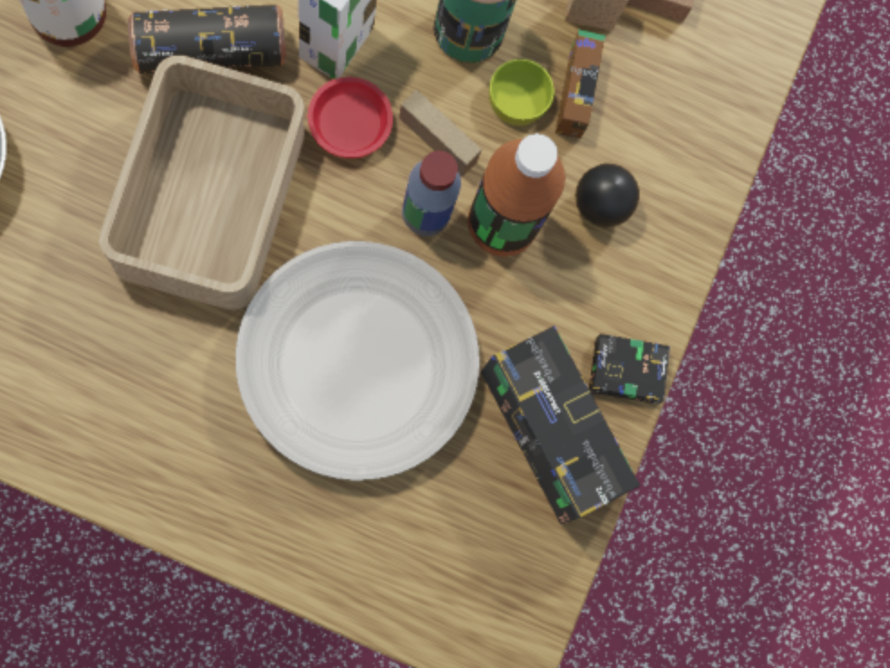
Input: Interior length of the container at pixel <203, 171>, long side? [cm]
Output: 17.4
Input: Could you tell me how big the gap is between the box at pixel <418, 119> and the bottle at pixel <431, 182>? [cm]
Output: 2.5
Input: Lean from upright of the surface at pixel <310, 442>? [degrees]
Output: 57
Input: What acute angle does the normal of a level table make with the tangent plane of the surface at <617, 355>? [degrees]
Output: 90
